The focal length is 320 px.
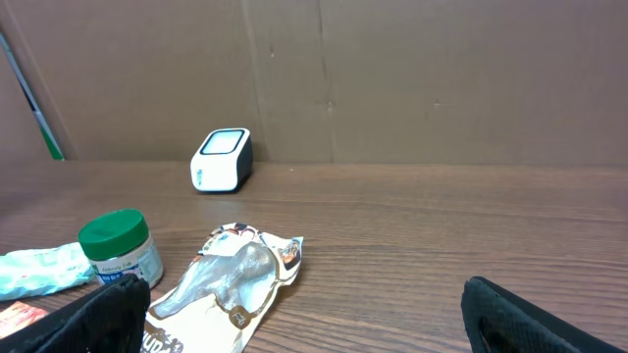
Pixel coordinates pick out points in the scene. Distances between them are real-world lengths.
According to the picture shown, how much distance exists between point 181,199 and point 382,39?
45.1 cm

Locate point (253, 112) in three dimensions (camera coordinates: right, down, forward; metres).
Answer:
(-0.120, -0.131, 0.662)

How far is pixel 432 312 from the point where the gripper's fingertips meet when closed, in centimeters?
25.6

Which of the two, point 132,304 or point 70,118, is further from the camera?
point 70,118

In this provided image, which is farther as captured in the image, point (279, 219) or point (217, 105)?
point (217, 105)

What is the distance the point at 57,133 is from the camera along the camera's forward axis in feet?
2.96

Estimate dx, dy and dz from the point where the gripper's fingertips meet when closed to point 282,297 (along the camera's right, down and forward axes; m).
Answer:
(-0.031, 0.097, 0.246)

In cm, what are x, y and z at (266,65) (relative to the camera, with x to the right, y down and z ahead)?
(-8.6, -21.2, 61.1)

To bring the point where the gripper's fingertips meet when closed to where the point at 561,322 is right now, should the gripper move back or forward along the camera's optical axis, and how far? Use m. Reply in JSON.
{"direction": "back", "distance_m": 0.028}

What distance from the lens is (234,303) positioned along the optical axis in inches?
12.20

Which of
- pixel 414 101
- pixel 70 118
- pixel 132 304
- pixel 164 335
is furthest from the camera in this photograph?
pixel 70 118

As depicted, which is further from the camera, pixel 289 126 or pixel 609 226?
pixel 289 126

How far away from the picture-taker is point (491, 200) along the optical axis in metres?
0.46

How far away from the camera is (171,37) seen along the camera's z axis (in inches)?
25.61

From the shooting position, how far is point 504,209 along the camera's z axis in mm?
439

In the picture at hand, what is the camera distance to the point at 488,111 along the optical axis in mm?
530

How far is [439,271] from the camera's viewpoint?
1.148 ft

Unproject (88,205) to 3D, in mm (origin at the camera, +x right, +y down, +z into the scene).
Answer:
(-425, 58, 603)

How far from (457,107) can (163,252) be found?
517mm

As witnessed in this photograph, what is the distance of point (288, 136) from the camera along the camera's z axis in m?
0.66

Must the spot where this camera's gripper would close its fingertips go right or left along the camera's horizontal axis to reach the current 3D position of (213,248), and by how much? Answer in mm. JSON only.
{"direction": "left", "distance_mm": 117}

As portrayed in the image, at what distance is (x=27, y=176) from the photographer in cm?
79.2

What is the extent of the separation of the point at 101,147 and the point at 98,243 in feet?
2.18

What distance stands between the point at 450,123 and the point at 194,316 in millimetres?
493

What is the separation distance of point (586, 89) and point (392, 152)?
30.6 cm

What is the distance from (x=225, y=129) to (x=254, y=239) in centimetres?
32.0

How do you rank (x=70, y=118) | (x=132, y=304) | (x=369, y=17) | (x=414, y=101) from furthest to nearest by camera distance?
1. (x=70, y=118)
2. (x=414, y=101)
3. (x=369, y=17)
4. (x=132, y=304)
